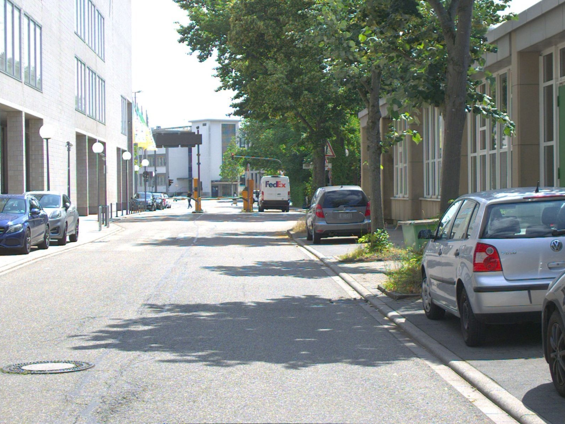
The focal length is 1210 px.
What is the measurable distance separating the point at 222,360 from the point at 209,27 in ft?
204

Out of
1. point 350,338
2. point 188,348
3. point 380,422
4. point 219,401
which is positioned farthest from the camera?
point 350,338

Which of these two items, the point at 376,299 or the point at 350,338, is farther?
the point at 376,299

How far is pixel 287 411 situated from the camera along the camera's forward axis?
8549 millimetres

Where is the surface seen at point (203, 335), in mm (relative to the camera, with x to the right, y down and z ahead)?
(-843, 1315, 12919)

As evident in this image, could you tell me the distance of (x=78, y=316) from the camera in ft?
49.2

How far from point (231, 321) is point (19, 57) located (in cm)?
3401

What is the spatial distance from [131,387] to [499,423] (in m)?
2.92

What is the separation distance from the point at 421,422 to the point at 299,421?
816 millimetres

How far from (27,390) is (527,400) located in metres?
3.77

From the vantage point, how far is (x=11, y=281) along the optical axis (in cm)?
2071

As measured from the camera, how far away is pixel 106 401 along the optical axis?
8.87 m

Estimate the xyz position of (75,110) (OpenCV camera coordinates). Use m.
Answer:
(-10.58, -5.14, 61.67)

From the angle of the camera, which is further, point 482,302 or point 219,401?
point 482,302

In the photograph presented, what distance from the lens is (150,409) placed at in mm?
8516

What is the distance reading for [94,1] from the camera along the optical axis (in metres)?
70.8

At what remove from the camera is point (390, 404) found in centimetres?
883

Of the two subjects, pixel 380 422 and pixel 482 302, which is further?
pixel 482 302

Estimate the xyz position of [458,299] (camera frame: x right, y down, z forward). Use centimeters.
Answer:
(177, 87, 1216)

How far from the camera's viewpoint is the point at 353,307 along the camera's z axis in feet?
53.1

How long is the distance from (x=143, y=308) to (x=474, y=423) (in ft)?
27.7

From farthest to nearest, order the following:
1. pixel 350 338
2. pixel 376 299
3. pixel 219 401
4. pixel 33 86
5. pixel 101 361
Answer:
pixel 33 86
pixel 376 299
pixel 350 338
pixel 101 361
pixel 219 401

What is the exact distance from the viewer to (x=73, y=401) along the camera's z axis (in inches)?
348
